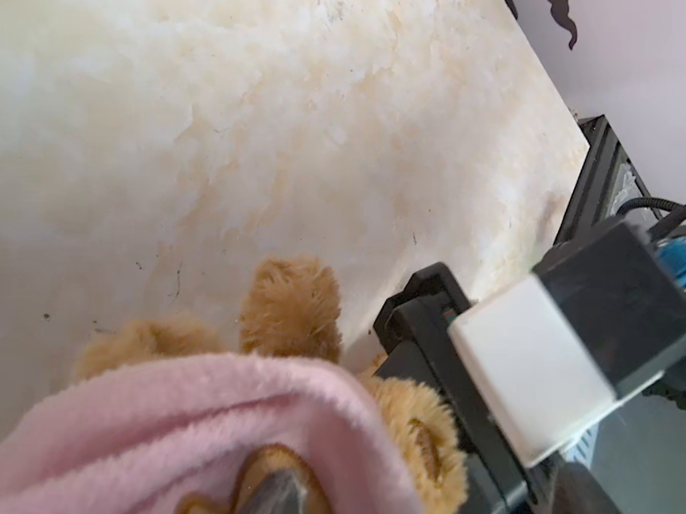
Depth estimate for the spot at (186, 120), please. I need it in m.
Around 0.293 m
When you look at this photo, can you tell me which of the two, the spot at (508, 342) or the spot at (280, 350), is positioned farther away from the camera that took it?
The spot at (280, 350)
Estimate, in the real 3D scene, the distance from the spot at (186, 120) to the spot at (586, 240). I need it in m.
Around 0.248 m
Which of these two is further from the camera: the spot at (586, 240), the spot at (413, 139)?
The spot at (413, 139)
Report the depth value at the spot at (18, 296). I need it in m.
Around 0.235 m
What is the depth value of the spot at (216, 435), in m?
Around 0.097 m
